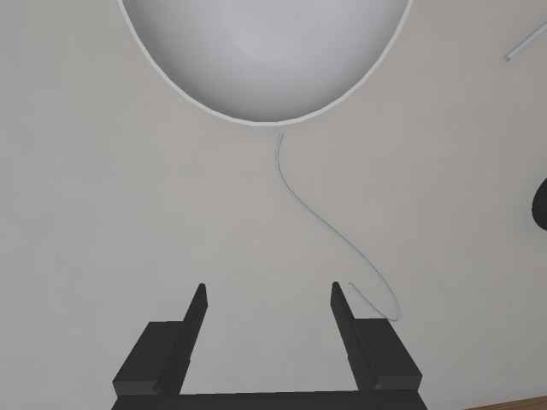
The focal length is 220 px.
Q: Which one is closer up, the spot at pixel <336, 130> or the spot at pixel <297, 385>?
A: Of the spot at pixel <336, 130> and the spot at pixel <297, 385>, the camera is closer to the spot at pixel <336, 130>.
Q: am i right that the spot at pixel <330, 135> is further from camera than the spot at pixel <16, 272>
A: no
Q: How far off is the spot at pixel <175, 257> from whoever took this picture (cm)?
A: Looking through the camera, the spot at pixel <175, 257> is about 27.5cm away.
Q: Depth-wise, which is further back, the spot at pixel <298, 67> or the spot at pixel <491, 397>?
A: Of the spot at pixel <298, 67> and the spot at pixel <491, 397>, the one sitting further away is the spot at pixel <491, 397>.
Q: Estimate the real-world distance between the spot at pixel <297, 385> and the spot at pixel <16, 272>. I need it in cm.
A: The straight-line distance between the spot at pixel <297, 385> and the spot at pixel <16, 272> is 43.0cm.
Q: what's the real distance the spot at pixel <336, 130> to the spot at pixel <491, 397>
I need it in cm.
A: Straight-line distance, the spot at pixel <336, 130> to the spot at pixel <491, 397>: 49.5cm.
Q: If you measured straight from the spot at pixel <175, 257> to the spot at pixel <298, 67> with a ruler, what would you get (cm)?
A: The vector from the spot at pixel <175, 257> to the spot at pixel <298, 67> has a length of 25.6cm.
